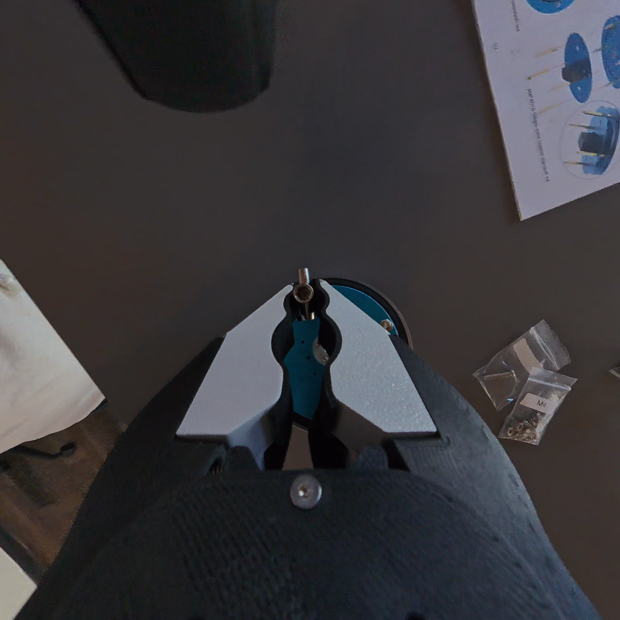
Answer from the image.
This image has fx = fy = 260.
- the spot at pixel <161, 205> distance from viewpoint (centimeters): 16.4
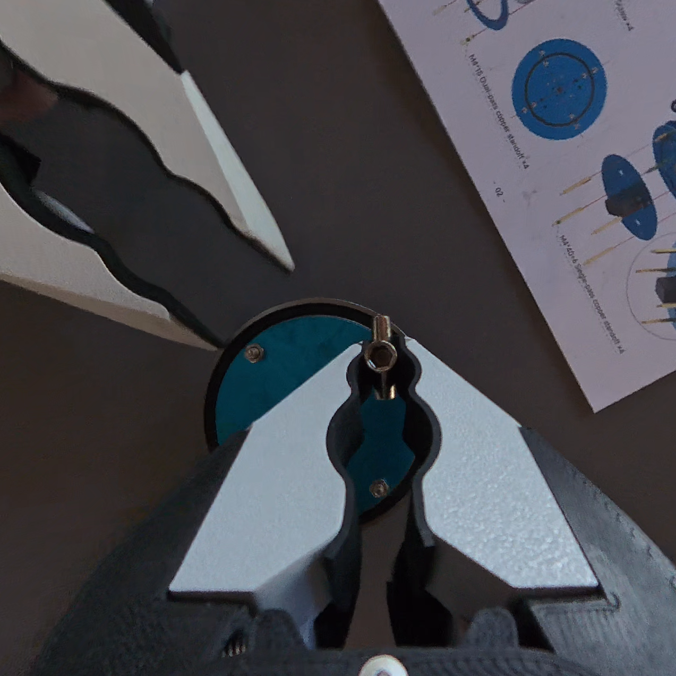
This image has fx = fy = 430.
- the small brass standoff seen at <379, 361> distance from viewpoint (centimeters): 12.7
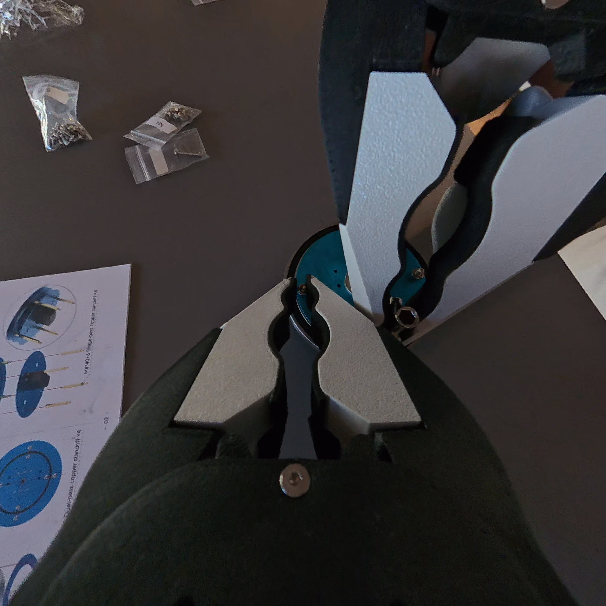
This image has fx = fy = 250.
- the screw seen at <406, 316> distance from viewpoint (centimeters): 10.4
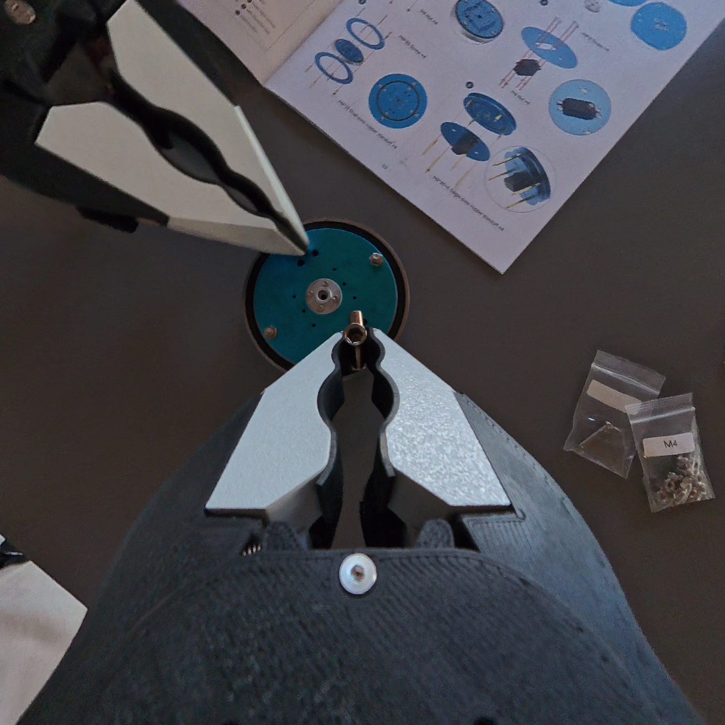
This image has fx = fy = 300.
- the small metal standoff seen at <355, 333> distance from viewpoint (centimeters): 13.1
